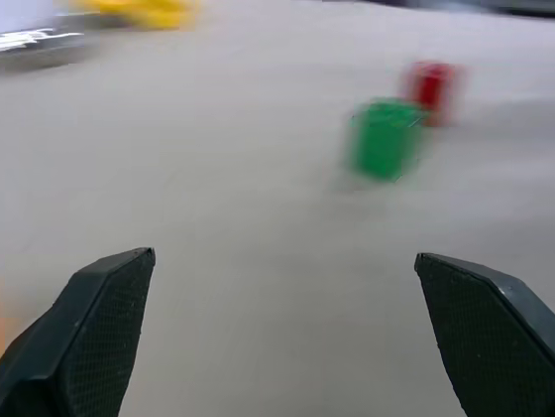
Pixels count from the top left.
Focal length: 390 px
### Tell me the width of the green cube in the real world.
about 4.3 cm

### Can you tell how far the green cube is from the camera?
about 25.1 cm

